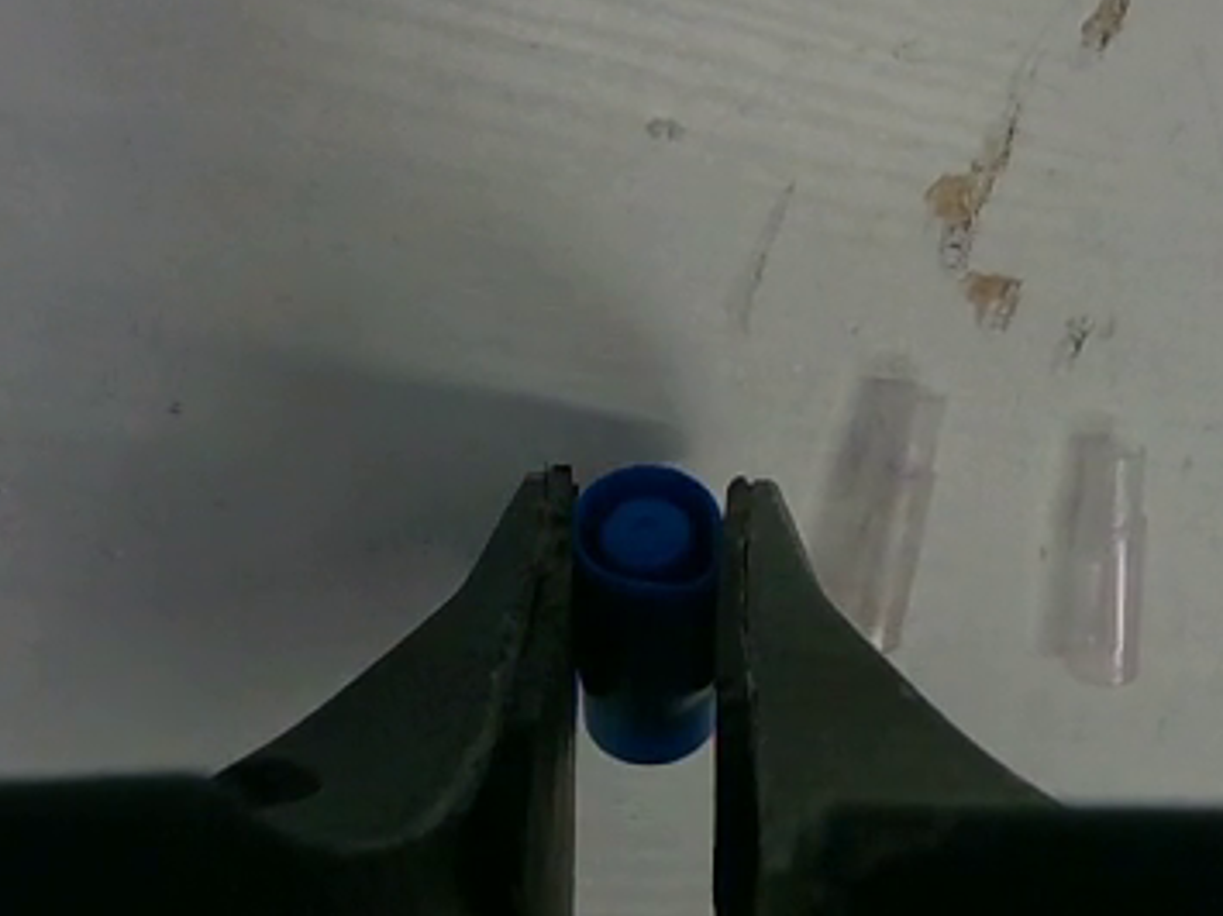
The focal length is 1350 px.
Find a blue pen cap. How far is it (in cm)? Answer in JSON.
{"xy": [649, 525], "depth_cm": 12.5}
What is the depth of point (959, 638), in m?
0.182
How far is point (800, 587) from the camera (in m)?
0.110
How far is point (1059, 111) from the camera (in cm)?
17.0
